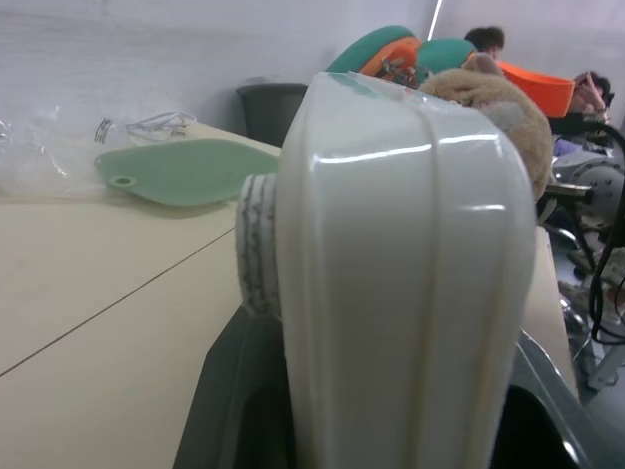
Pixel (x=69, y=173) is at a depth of 511 mm.
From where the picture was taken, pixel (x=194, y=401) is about 62 mm away.
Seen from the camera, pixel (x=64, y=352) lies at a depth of 297 mm.
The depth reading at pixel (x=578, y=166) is 338 mm.
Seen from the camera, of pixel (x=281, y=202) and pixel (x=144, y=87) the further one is pixel (x=144, y=87).
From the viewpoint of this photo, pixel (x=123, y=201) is 501 mm away.
